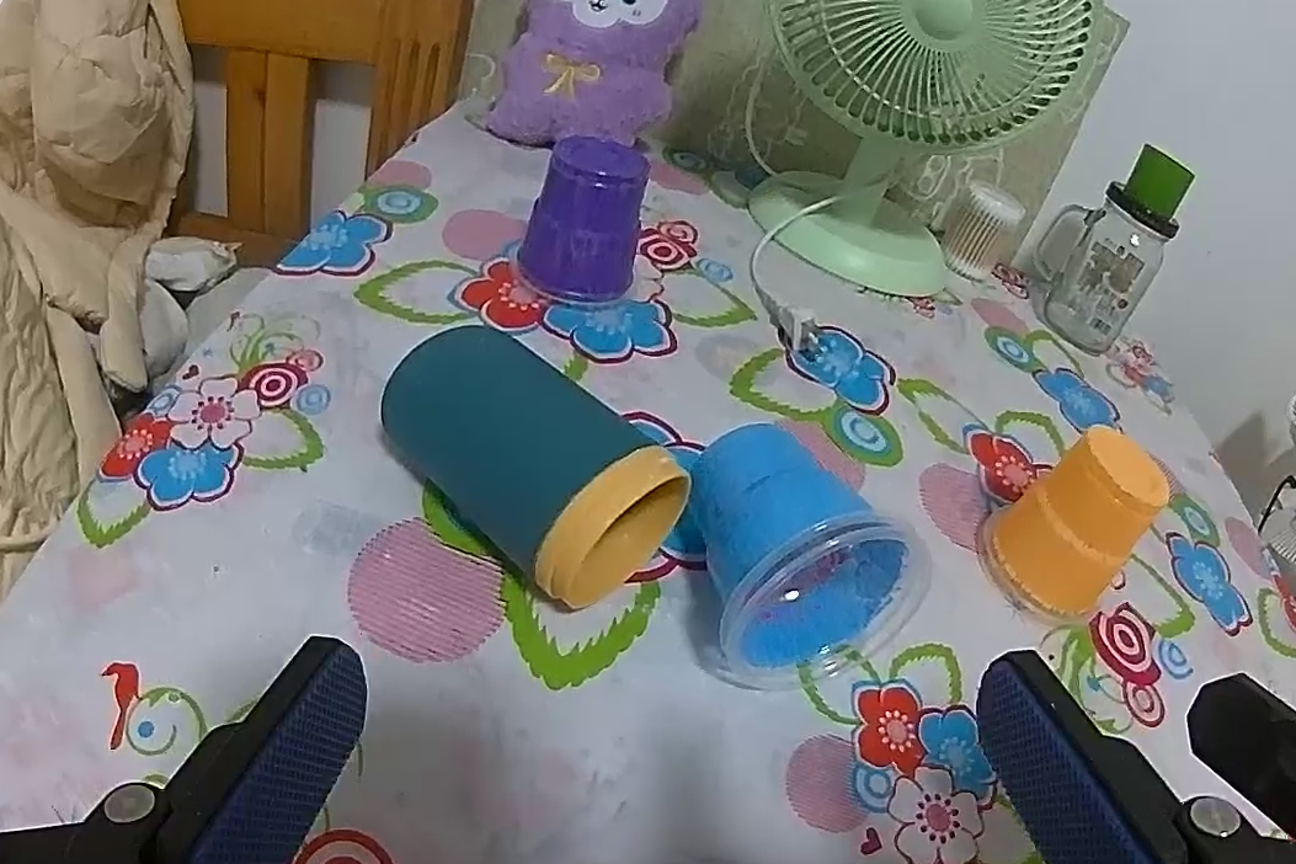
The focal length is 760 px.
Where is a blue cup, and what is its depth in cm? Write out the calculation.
Pixel: (852, 590)
Opposite edges: (779, 427), (836, 667)
Apparent span = sqrt((836 - 779)**2 + (667 - 427)**2) = 247 px
Actual span ~ 9.6 cm
Depth = focal length * actual span / apparent span = 760 * 9.6 / 247 = 29.5 cm
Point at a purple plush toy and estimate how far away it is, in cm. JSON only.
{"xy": [612, 0], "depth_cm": 49.9}
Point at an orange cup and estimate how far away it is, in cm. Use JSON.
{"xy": [1084, 512], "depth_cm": 29.6}
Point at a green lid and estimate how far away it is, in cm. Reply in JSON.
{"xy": [1160, 184], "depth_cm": 50.0}
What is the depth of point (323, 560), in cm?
24.6
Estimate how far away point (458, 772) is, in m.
0.21
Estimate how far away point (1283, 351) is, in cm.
72.2
